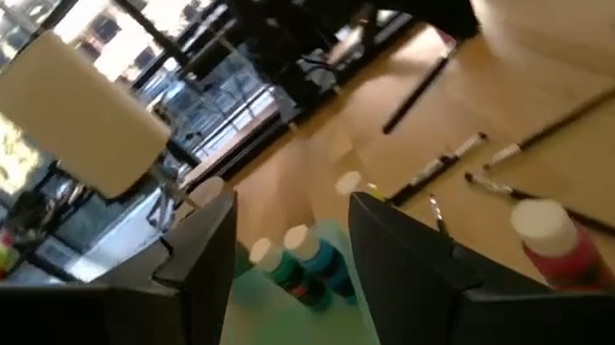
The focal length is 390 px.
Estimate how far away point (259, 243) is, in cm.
39.5
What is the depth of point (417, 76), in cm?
57.4
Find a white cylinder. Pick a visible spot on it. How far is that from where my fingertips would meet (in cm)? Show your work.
Where the fingertips would meet: pixel (292, 208), depth: about 11.0 cm
White cylinder: pixel (544, 226), depth: about 21.5 cm
Forward = object depth - fingertip depth = 21.5 - 11.0 = 10.5 cm
Right of the fingertips: about 15.0 cm
Down from the fingertips: about 2.9 cm
Straight-line distance = sqrt(forward^2 + right^2 + down^2) = sqrt(10.5^2 + 15.0^2 + 2.9^2) = 18.5 cm
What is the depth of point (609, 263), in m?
0.266
